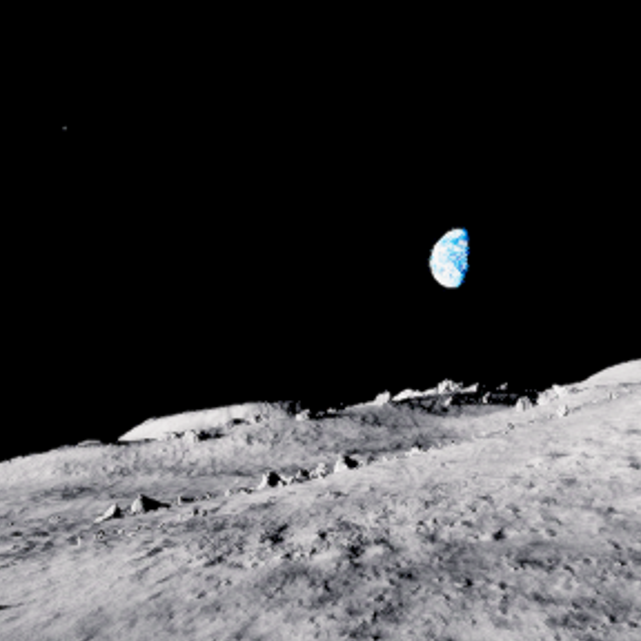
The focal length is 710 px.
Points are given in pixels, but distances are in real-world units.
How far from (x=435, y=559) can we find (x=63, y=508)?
70294 millimetres

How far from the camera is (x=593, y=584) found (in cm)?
1166

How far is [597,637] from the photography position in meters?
9.60

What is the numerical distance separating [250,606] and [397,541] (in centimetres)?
512

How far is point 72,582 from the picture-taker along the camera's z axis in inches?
819

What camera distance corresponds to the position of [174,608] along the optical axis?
15123mm

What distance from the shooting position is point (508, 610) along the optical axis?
36.8ft

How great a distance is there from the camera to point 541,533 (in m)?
15.7

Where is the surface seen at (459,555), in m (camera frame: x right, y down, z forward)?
(3.14, 5.33, 15.25)

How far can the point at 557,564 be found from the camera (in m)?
13.1

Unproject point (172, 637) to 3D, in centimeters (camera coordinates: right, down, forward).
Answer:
(-269, 598, 1310)

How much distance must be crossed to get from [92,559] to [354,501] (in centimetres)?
970

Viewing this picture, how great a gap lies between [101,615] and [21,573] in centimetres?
1159

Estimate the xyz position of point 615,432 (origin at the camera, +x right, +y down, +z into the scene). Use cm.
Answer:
(1182, 464, 2703)

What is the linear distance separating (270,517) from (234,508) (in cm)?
783

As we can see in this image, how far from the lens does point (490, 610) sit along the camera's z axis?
11372 mm

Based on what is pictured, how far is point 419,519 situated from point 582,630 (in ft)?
35.2

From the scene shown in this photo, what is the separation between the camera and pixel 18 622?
16.4 m
